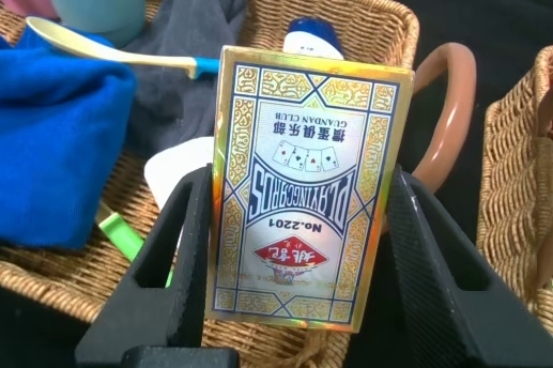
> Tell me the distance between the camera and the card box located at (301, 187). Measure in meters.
0.123 meters.
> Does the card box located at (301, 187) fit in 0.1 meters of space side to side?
Yes.
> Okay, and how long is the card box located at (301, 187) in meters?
0.100 meters.
